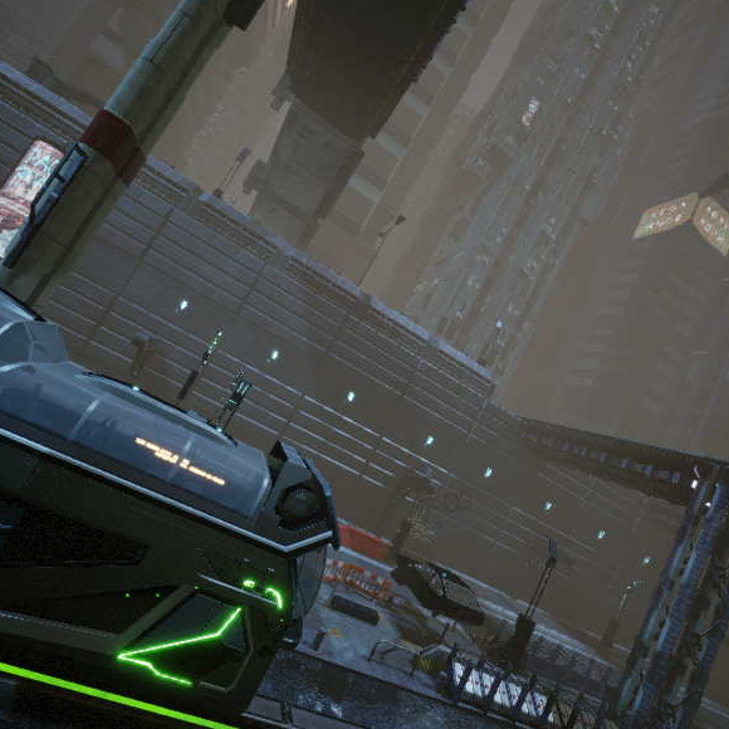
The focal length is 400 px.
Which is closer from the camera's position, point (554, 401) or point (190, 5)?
point (190, 5)

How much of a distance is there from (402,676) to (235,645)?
278 inches

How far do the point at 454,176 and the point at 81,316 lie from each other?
1978 inches

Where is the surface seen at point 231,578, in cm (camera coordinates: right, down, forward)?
(-253, 407, 767)

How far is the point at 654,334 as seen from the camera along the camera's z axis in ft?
182

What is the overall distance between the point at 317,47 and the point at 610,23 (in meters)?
54.0

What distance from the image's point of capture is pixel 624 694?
17407 millimetres

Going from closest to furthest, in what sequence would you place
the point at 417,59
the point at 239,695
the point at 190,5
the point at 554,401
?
1. the point at 239,695
2. the point at 190,5
3. the point at 417,59
4. the point at 554,401

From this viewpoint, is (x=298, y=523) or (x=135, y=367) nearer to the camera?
(x=298, y=523)

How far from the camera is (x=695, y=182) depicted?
59.1 metres

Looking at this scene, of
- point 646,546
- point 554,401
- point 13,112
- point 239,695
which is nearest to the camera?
point 239,695

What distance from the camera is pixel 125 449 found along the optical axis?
9.20 meters

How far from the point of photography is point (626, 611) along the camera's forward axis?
113ft

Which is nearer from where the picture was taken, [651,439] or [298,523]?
[298,523]

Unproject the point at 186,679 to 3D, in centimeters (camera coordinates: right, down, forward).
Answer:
(-345, 608, 782)

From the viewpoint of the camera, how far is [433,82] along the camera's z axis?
4612 cm

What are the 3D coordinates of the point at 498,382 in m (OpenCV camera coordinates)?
(15.84, 2.11, 48.21)

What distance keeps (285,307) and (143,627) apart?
19.5 m

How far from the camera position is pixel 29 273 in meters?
10.0

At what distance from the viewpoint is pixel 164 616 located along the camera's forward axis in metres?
7.61

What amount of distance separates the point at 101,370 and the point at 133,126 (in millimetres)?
15759

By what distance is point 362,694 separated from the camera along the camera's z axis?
1140cm

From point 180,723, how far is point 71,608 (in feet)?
11.7
